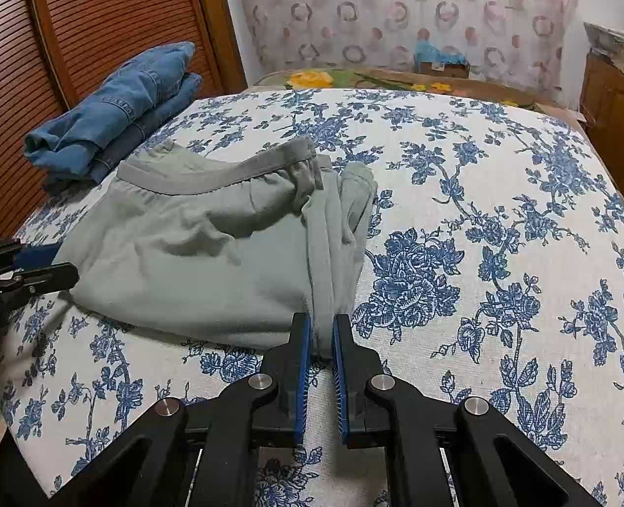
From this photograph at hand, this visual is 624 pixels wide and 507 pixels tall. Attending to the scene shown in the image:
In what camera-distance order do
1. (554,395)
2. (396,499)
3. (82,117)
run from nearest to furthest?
(396,499) → (554,395) → (82,117)

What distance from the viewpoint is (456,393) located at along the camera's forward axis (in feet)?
0.35

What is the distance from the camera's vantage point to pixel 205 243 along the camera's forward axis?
173 mm

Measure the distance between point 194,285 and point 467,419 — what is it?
14.2 cm

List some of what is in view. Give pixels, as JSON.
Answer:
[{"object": "wooden slatted door", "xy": [92, 10]}]

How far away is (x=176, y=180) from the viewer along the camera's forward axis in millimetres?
215

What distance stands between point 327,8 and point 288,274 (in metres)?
2.05

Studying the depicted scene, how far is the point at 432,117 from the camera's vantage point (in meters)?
0.26

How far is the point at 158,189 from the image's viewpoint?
8.39 inches

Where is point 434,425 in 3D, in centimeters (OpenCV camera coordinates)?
(2.8, 4.1, 6.0)

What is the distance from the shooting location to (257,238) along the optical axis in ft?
0.58

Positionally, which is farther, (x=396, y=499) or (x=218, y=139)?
(x=218, y=139)

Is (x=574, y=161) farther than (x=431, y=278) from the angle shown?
Yes

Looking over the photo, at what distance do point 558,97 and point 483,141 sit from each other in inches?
75.92

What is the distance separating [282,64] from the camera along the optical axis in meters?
1.91

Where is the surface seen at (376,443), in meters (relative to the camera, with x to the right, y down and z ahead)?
(0.016, 0.049, 0.067)

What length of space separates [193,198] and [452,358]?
0.19 meters

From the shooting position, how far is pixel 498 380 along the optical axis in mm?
106
